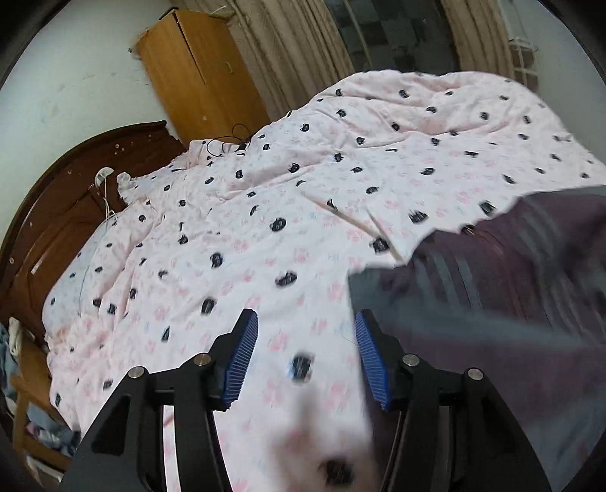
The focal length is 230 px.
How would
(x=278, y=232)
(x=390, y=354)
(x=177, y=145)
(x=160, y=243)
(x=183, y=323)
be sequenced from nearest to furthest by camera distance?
(x=390, y=354) → (x=183, y=323) → (x=278, y=232) → (x=160, y=243) → (x=177, y=145)

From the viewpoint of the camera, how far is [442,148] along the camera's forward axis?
1.450 feet

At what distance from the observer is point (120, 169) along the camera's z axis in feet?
2.992

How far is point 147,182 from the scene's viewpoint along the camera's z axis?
3.005 feet

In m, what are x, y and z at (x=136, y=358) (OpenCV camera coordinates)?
(-0.272, 0.165, 0.279)

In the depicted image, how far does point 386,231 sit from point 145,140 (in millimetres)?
1522

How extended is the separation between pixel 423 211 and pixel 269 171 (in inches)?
17.44

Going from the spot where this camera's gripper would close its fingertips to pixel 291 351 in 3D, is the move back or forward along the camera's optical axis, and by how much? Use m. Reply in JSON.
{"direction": "forward", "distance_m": 0.101}

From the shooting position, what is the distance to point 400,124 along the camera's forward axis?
0.550 m

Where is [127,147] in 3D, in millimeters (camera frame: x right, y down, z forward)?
(-1037, -646, 962)

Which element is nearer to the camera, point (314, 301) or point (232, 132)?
point (314, 301)

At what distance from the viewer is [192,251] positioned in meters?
0.447

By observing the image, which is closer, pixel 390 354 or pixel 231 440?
pixel 390 354

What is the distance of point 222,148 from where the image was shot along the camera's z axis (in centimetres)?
99.8

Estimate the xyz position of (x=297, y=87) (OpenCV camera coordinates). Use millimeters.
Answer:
(-53, -1351, 1508)

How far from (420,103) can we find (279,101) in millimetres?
1493

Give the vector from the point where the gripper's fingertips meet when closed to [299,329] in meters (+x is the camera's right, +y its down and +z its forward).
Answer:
(-0.005, 0.046, 0.119)

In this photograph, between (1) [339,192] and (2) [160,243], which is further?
(2) [160,243]

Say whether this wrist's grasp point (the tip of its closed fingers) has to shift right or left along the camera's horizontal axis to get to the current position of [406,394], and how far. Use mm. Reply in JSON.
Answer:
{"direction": "right", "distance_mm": 34}

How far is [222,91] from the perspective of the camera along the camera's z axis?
47.86 inches

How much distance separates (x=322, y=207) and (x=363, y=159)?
0.216 meters

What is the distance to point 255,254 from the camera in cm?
37.8

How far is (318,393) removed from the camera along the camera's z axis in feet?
0.612

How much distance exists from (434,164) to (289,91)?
1.654 metres

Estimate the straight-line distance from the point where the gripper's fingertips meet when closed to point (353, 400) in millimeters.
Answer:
108

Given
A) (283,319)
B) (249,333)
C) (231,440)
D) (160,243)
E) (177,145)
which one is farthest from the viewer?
(177,145)

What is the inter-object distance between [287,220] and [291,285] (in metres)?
0.171
